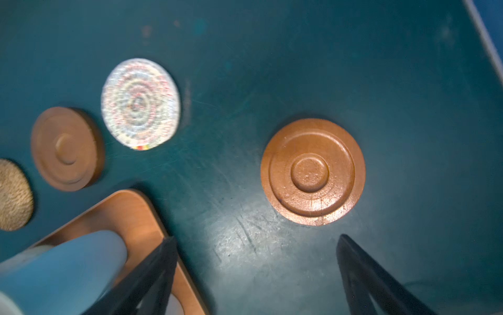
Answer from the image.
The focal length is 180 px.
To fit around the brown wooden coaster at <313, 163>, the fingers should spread 11 cm.
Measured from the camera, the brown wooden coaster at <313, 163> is 20 cm away.
